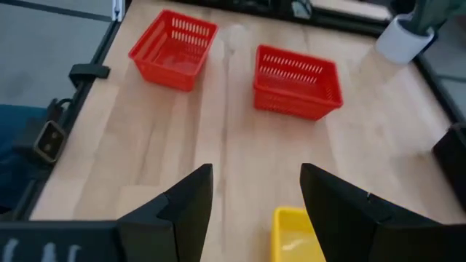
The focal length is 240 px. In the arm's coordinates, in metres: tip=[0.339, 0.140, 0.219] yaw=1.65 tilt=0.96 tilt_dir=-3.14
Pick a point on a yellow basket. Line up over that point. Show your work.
Yellow basket: pixel (295, 242)
Where the gripper would land: (223, 248)
Gap right in the picture ≈ 0.094 m
Gap up in the picture ≈ 0.009 m
Picture right, in the arm's axes = (cos(yaw), sin(yaw)) = (cos(1.65), sin(1.65)) = (-0.079, 0.997)
Picture up, in the arm's axes = (-sin(yaw), cos(yaw)) = (-0.997, -0.079)
Move = gap right · picture right + gap up · picture up = 0.094 · (-0.079, 0.997) + 0.009 · (-0.997, -0.079) = (-0.016, 0.093) m
New position = tip + move = (0.339, 0.140) + (-0.016, 0.093) = (0.323, 0.233) m
Distance to move = √((-0.016)² + 0.093²) = 0.094 m
Already lined up (within 0.02 m)? 0.094 ≥ 0.02, so no
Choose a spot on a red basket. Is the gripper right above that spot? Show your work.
Red basket: pixel (169, 52)
Where the gripper would land: (223, 248)
Gap right in the picture ≈ -0.116 m
Gap up in the picture ≈ 0.349 m
Picture right, in the arm's axes = (cos(yaw), sin(yaw)) = (cos(1.65), sin(1.65)) = (-0.079, 0.997)
Picture up, in the arm's axes = (-sin(yaw), cos(yaw)) = (-0.997, -0.079)
Move = gap right · picture right + gap up · picture up = -0.116 · (-0.079, 0.997) + 0.349 · (-0.997, -0.079) = (-0.339, -0.143) m
New position = tip + move = (0.339, 0.140) + (-0.339, -0.143) = (0.000, -0.003) m
Distance to move = √((-0.339)² + (-0.143)²) = 0.368 m
Lined up (within 0.02 m)? 0.368 ≥ 0.02, so no
